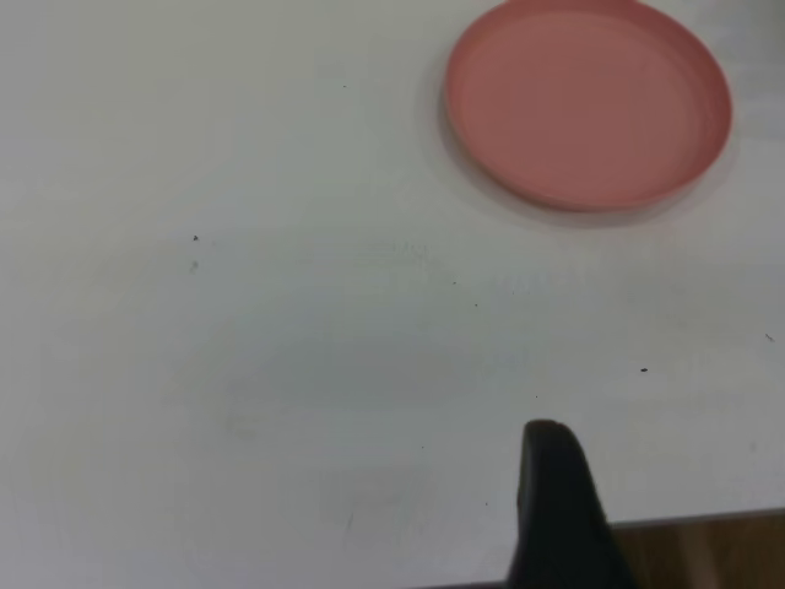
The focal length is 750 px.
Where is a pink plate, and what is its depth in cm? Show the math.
Pixel: (590, 103)
Edge pixels: (448, 104), (730, 104)
Size in pixels = 730 - 448 = 282 px
Real size ≈ 17.4 cm
Distance from the camera = focal length · real size / size in pixels = 750 · 17.4 / 282 = 46.3 cm
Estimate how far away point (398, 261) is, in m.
0.404
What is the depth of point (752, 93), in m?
0.489
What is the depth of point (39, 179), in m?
0.418
